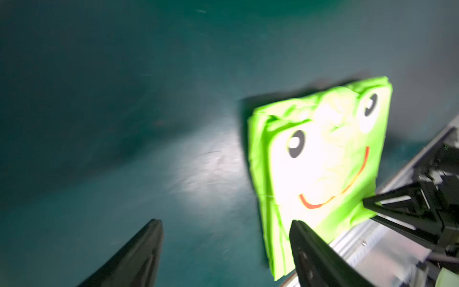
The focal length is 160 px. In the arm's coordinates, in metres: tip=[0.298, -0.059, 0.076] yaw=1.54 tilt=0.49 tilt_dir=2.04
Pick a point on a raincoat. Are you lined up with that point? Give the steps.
Raincoat: pixel (323, 159)
Where the gripper would land: (198, 180)
Offset right in the image ≈ 0.144 m
Offset up in the image ≈ 0.005 m
Image right, in the arm's axes = (cos(yaw), sin(yaw)) = (cos(1.54), sin(1.54)) = (0.031, 1.000)
Image up, in the arm's axes = (-sin(yaw), cos(yaw)) = (-1.000, 0.031)
Move = offset right · image right + offset up · image up = 0.144 · (0.031, 1.000) + 0.005 · (-1.000, 0.031) = (-0.001, 0.144) m
Goal = tip + move = (0.298, -0.059) + (-0.001, 0.144) = (0.297, 0.085) m
Distance to move = √((-0.001)² + 0.144²) = 0.144 m
Lined up (within 0.02 m)? 0.144 ≥ 0.02, so no
